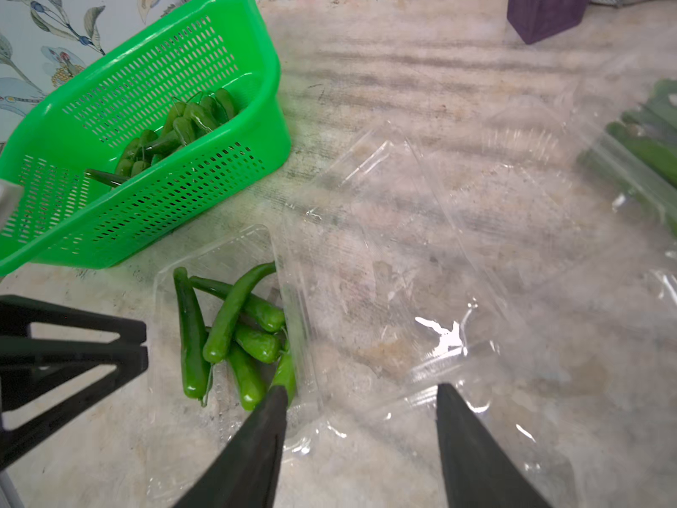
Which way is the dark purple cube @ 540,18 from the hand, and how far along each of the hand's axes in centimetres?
right 18.8, up 15.2 and forward 30.7
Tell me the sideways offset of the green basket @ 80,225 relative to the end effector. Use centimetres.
left 27.0
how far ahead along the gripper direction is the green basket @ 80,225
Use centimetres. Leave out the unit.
18.5
